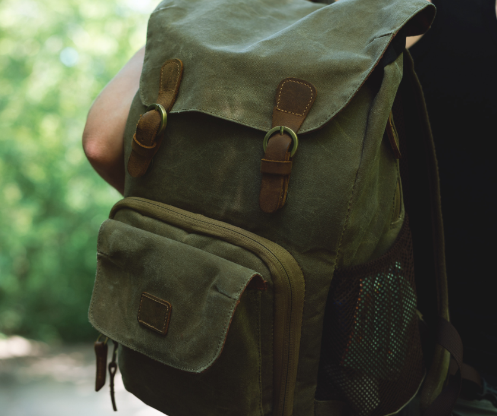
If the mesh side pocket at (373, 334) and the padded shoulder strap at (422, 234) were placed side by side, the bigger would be the padded shoulder strap.
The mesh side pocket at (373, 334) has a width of 11.8 centimetres.
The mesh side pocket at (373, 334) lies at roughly 79.1 centimetres from the camera.
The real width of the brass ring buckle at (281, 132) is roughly 3.7 centimetres.
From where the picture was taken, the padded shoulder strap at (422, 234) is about 92.8 centimetres away.
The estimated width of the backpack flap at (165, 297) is 17.1 centimetres.
